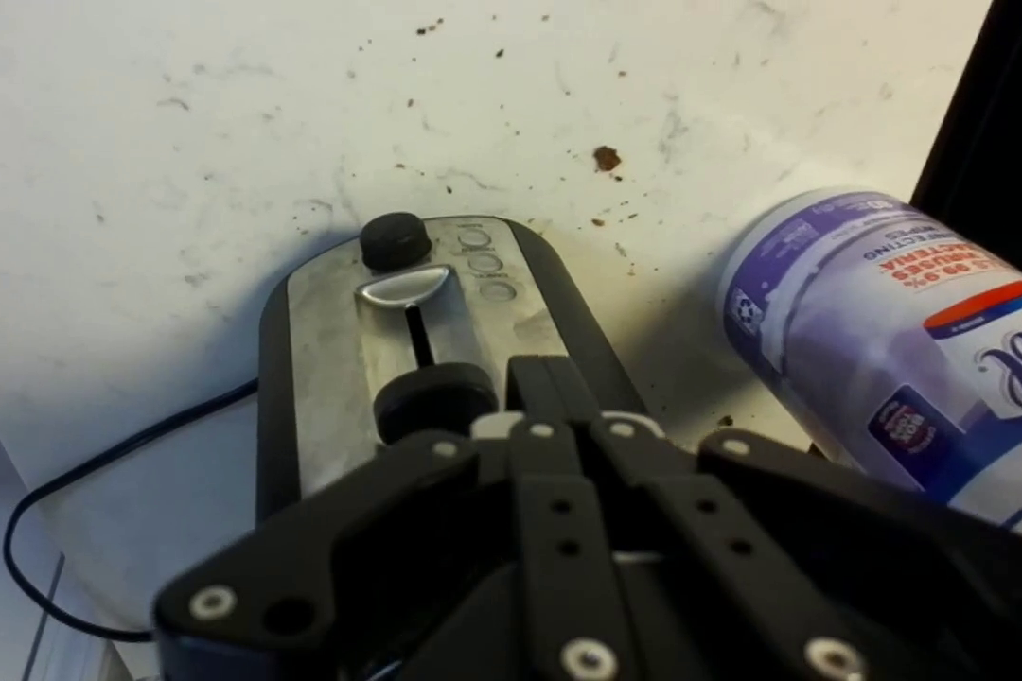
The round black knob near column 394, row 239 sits 0.277 meters from the camera.
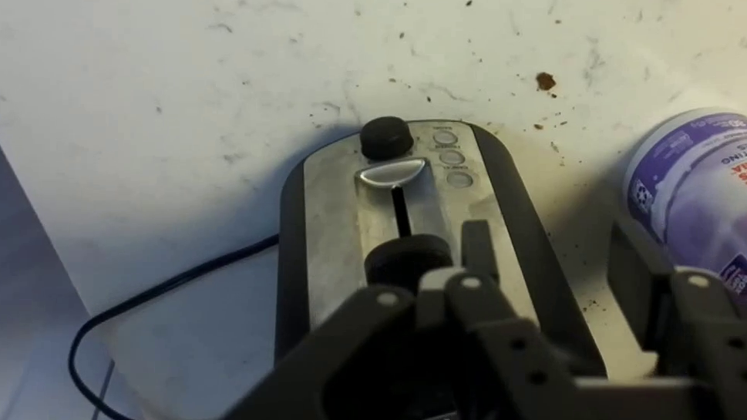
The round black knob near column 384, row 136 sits 0.304 meters from the camera.
